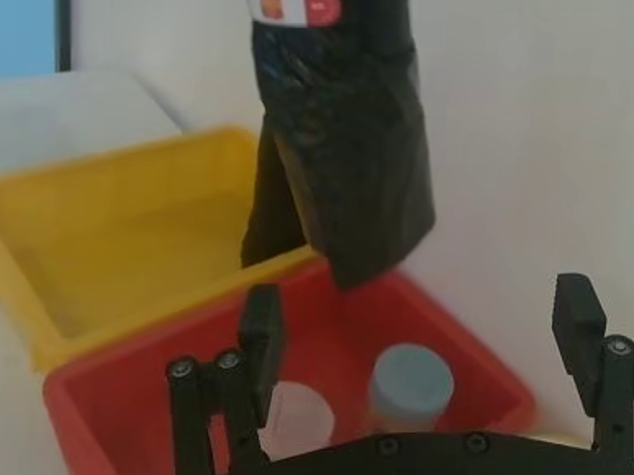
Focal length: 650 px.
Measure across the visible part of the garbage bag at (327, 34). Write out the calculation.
Actual span ≈ 4.3 cm
Edge pixels: (253, 39), (410, 30)
Span in pixels = √((410 − 253)² + (39 − 30)²) = 157 px
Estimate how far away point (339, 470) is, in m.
0.109
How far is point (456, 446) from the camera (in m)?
0.113
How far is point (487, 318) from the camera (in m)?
0.450
